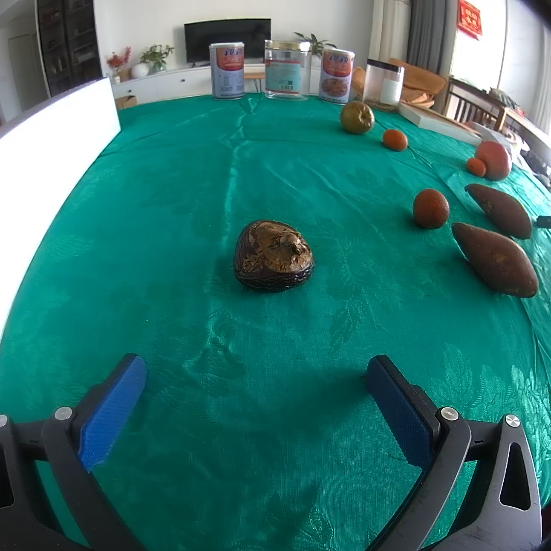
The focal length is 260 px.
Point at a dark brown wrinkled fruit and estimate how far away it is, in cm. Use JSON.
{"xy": [274, 256], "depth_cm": 12.5}
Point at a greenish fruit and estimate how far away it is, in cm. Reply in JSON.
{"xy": [357, 118], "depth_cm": 27.6}
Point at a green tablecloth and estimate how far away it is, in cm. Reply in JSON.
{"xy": [216, 179], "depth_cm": 21.0}
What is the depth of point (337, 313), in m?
0.130
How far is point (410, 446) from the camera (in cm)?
6.2
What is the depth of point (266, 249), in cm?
12.6
